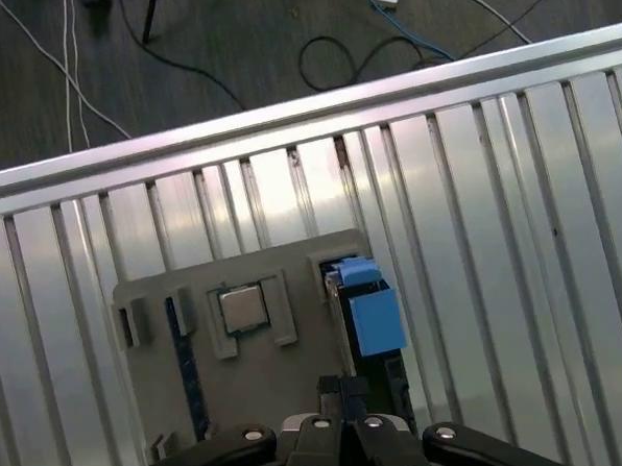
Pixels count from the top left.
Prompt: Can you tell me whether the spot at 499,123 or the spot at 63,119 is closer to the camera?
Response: the spot at 499,123

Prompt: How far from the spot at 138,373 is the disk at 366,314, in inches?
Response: 9.2 in

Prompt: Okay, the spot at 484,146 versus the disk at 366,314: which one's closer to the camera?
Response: the disk at 366,314

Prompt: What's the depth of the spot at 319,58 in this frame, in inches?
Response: 47.1 in

